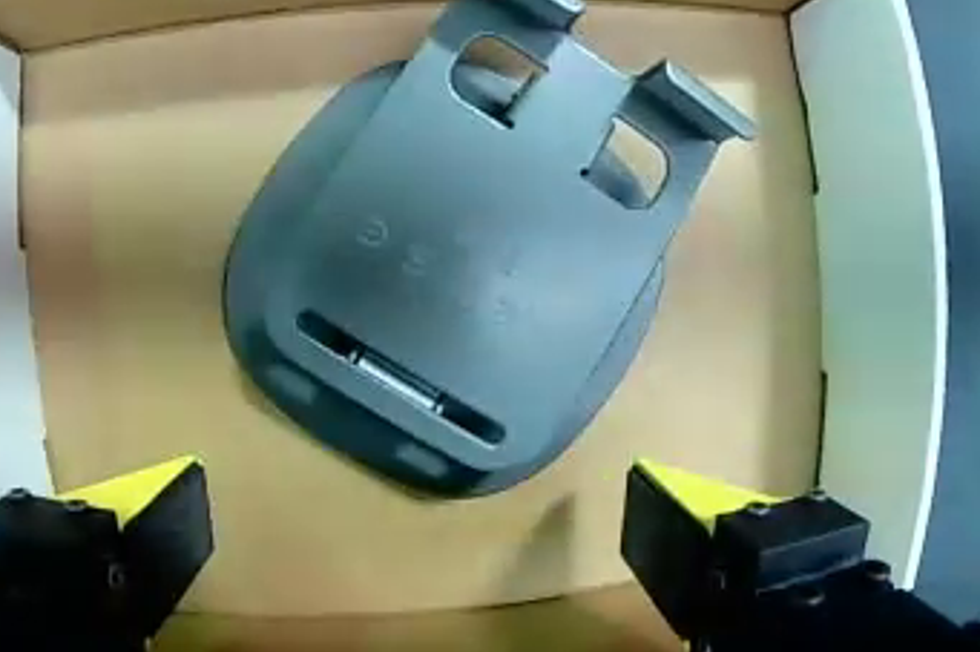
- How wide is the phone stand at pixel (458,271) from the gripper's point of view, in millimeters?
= 79
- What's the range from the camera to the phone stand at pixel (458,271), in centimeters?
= 10.1
